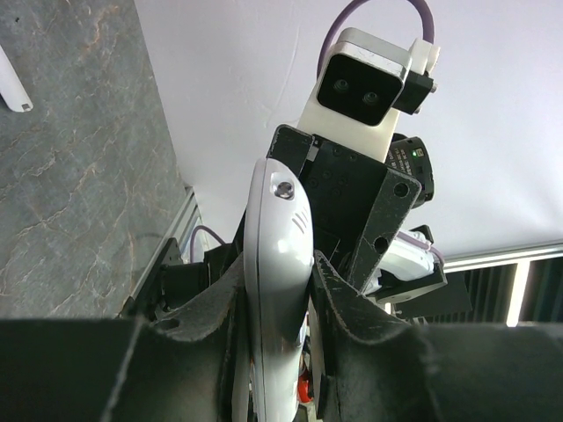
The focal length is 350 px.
I'm checking: the spot at <440, 305> further than 160 cm from the camera? nope
does the spot at <403, 195> exceed 35 cm in distance from the camera nope
Could you figure out which of the white remote control at <277, 265> and the spot at <179, 14> is farther away? Reply in plain English. The spot at <179, 14> is the farther one.
Does the spot at <304, 47> lie farther from the camera than the spot at <119, 68>? yep
